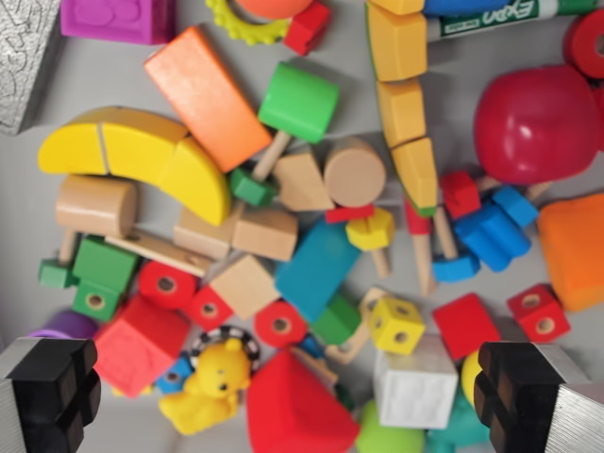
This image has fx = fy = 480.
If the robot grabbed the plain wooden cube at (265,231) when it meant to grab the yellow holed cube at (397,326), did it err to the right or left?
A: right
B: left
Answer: B
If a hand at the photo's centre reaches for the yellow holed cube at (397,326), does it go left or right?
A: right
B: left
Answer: A
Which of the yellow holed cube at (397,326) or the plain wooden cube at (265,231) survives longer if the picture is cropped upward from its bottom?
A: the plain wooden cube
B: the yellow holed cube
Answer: A
